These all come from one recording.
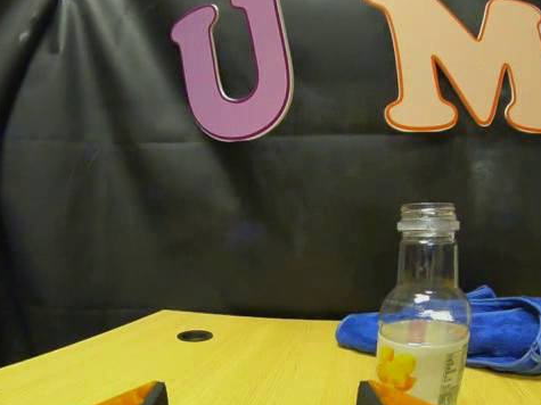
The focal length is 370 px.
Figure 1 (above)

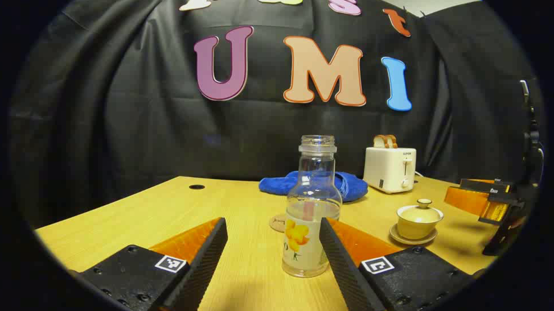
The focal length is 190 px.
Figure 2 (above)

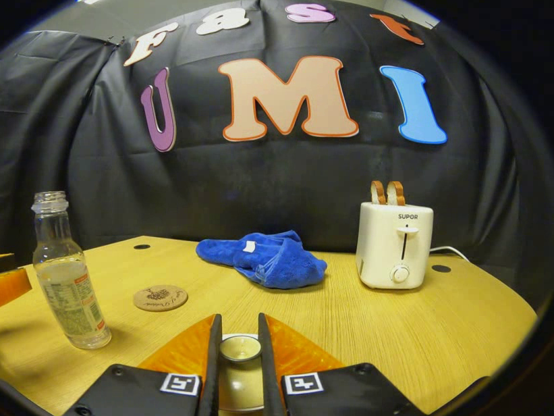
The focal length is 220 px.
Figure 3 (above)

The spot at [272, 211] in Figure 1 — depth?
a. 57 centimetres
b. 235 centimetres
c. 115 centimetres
a
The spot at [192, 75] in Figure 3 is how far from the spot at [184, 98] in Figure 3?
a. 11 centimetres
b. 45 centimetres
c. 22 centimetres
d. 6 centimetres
a
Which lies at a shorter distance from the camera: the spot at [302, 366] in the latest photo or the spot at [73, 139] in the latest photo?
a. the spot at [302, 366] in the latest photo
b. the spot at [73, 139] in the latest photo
a
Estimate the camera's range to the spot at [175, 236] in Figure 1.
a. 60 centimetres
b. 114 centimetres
a
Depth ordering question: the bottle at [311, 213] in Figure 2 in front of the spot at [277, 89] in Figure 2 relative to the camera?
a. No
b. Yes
b
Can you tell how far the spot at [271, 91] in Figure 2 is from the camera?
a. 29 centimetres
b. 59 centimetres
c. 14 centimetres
b
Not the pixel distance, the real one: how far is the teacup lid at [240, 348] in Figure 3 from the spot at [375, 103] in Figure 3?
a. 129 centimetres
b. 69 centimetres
b
